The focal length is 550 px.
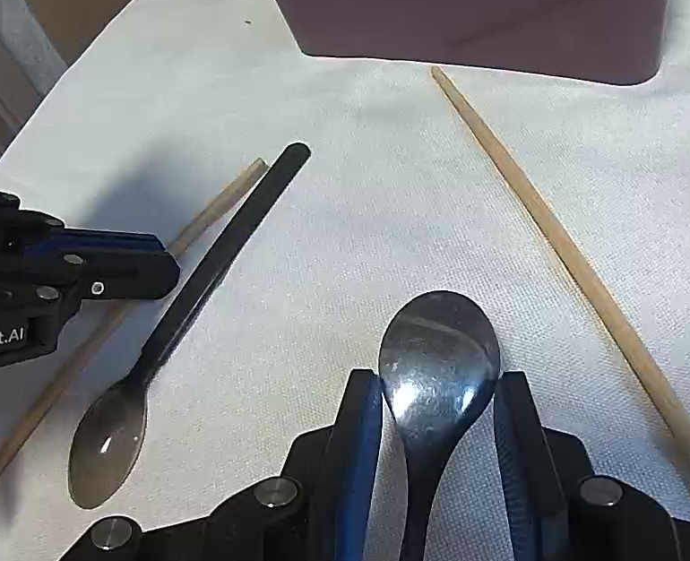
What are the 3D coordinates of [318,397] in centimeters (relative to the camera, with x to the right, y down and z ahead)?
(-0.9, 3.5, 16.5)

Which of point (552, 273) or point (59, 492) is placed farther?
point (59, 492)

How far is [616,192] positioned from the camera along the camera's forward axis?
16.4cm

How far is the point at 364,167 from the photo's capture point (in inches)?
8.17

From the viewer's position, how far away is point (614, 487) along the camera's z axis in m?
0.075

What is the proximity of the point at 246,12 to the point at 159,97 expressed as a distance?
7.9 centimetres

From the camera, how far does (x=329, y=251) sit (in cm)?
19.2

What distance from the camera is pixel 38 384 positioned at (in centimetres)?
21.1

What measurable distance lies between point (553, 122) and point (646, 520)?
0.160m

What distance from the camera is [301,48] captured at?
26.2 centimetres

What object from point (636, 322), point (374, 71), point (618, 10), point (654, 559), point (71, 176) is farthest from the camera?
point (71, 176)

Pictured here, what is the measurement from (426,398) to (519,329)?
0.146 feet

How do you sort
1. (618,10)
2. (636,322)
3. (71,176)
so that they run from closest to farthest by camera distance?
1. (636,322)
2. (618,10)
3. (71,176)

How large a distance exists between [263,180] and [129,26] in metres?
0.264

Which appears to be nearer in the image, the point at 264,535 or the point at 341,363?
the point at 264,535

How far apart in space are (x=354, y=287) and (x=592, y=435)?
0.290ft

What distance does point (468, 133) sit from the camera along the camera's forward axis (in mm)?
199

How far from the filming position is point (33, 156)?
32.2cm

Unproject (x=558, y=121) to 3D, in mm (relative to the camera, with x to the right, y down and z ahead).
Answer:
(79, -59, 188)

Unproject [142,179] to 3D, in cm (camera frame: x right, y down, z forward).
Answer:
(-10.0, -4.7, 25.5)

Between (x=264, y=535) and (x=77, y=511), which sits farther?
(x=77, y=511)

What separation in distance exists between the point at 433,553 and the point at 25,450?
0.169 m

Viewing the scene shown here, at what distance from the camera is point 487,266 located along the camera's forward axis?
0.167 metres
